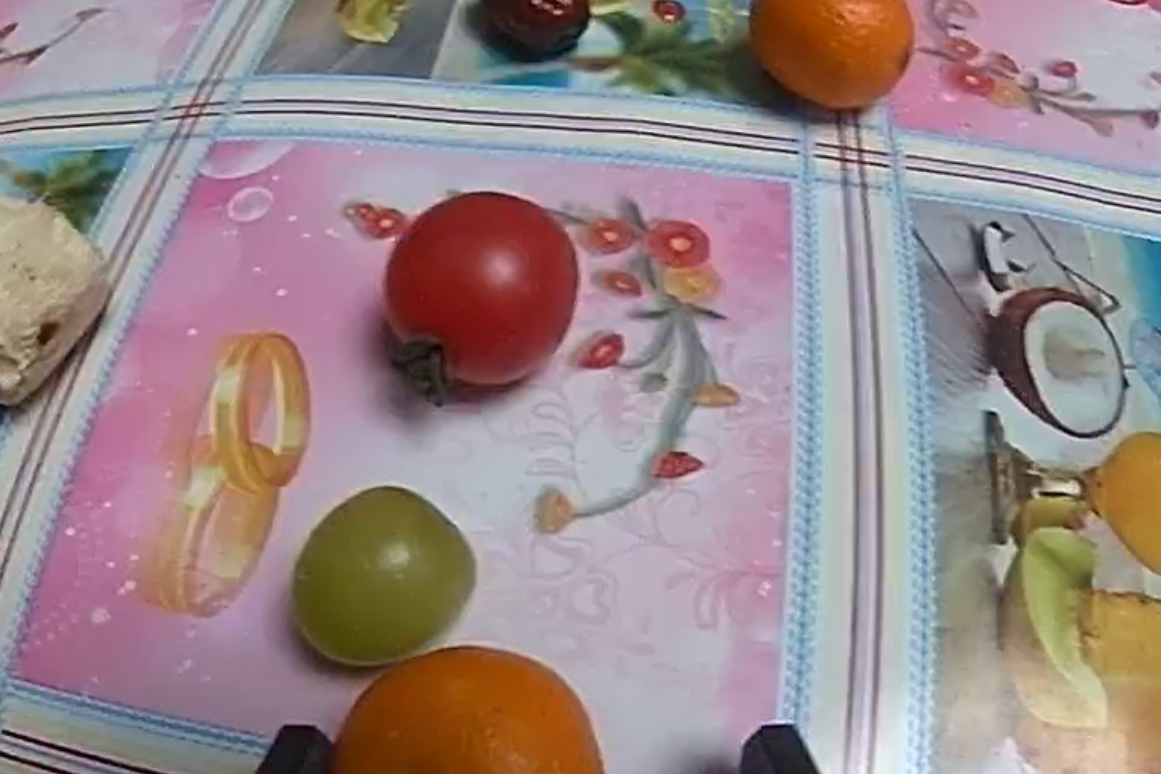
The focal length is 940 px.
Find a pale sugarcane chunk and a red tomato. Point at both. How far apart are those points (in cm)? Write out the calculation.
Pale sugarcane chunk: at (6, 292), depth ≈ 13.8 cm
Red tomato: at (479, 285), depth ≈ 13.6 cm
Difference in the image plane ≈ 8.2 cm
Depth difference = 13.8 - 13.6 = 0.2 cm
Distance = sqrt(difference in the image plane^2 + depth difference^2) = sqrt(8.2^2 + 0.2^2) = 8.2 cm
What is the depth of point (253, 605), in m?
0.142
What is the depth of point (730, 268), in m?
0.165
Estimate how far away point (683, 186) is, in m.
0.174
